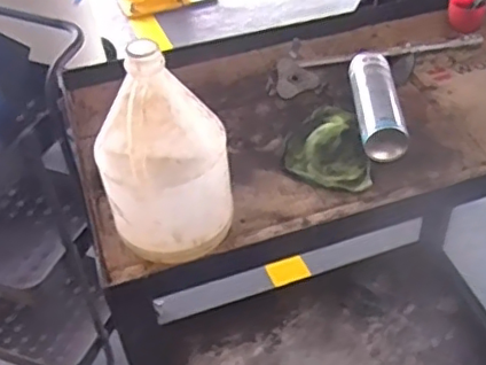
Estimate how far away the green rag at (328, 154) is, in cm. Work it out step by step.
Opposite edges: (283, 162), (371, 162)
Actual span ≈ 13.0 cm
Span in pixels = 371 − 283 = 88 px
Focal length ≈ 660 px
Depth = focal length × actual span / span in pixels = 660 × 13.0 / 88 = 97.5 cm
